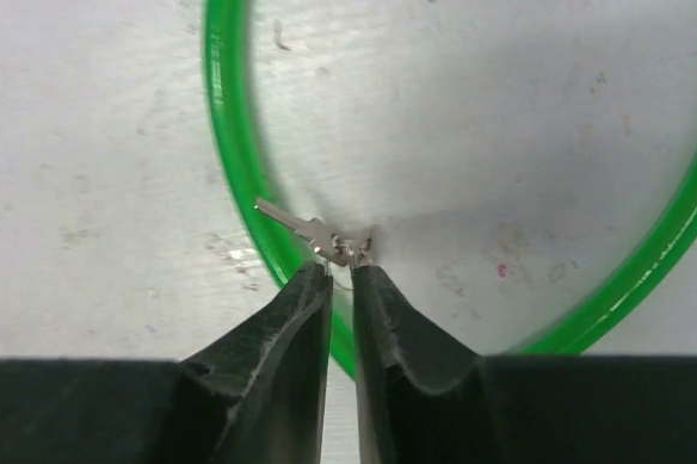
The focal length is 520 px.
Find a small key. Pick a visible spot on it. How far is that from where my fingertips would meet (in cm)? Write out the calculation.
Where the fingertips would meet: pixel (340, 272), depth ~ 14.9 cm
Small key: pixel (314, 230), depth ~ 19.7 cm
Ahead = object depth - fingertip depth = 19.7 - 14.9 = 4.8 cm
Right of the fingertips ~ -1.1 cm
Down from the fingertips ~ -1.0 cm
Total distance = sqrt(ahead**2 + right**2 + down**2) = sqrt(4.8**2 + (-1.1)**2 + (-1.0)**2) = 5.0 cm
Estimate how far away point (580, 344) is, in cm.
19.1
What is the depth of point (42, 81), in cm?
20.1
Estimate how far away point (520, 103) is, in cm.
18.1
